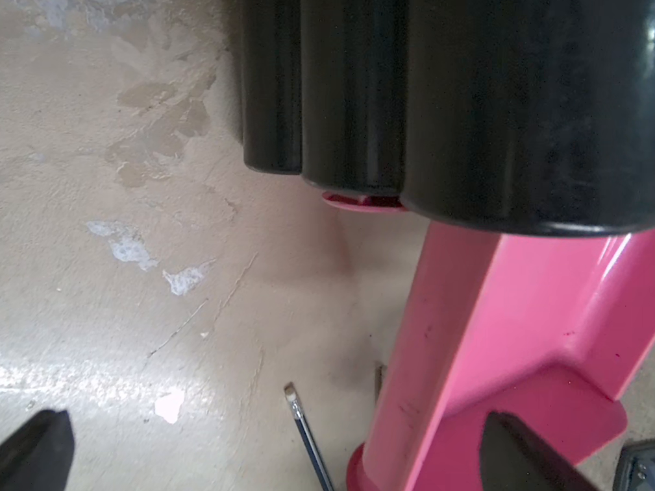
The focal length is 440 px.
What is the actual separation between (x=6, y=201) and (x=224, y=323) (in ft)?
0.416

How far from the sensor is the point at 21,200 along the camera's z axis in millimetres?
185

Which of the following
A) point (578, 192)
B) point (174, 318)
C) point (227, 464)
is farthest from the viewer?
point (227, 464)

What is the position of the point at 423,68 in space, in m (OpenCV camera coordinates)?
(0.025, -0.044, 0.114)

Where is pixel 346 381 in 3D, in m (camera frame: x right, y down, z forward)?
(0.011, 0.086, 0.320)

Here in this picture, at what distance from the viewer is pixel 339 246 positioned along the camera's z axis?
0.956ft

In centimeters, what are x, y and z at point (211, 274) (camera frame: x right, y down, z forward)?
(-6.7, 1.4, 24.5)

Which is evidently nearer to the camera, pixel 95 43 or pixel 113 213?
pixel 95 43

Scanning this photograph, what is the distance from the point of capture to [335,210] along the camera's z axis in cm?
28.3

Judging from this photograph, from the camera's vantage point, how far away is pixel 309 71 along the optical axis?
0.157 meters

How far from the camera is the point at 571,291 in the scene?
0.946ft

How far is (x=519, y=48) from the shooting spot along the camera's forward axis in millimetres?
97

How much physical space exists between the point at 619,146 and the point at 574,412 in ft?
0.789

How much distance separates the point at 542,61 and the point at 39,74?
0.642ft

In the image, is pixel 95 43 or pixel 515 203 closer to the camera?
pixel 515 203

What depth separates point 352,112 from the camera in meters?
0.146

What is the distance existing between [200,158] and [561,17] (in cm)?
17.8

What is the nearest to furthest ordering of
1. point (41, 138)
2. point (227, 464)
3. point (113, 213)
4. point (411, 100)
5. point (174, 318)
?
point (411, 100)
point (41, 138)
point (113, 213)
point (174, 318)
point (227, 464)

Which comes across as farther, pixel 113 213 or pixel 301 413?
pixel 301 413

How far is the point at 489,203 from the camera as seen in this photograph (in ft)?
0.353

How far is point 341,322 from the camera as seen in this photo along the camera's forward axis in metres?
0.306

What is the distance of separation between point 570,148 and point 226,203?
0.179 metres
